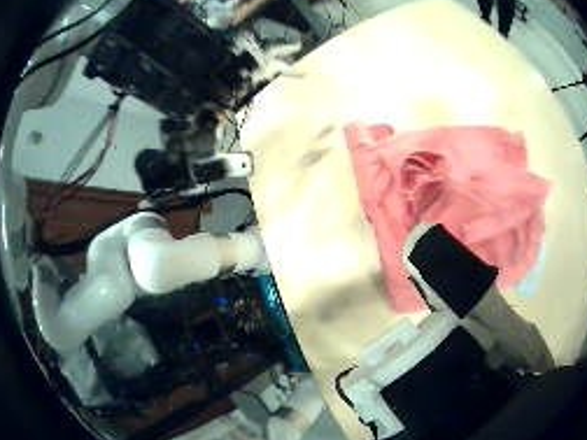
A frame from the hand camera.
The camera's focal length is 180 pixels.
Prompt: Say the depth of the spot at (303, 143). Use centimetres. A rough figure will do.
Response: Somewhere near 36 cm.

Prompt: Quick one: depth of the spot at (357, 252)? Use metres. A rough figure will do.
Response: The depth is 0.30 m.

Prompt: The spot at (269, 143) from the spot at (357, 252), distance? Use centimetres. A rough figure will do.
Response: The distance is about 33 cm.

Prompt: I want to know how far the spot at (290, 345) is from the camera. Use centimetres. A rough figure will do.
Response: Approximately 45 cm.

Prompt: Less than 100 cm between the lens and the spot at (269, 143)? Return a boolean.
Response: true

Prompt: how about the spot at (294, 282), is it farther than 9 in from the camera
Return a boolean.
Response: true

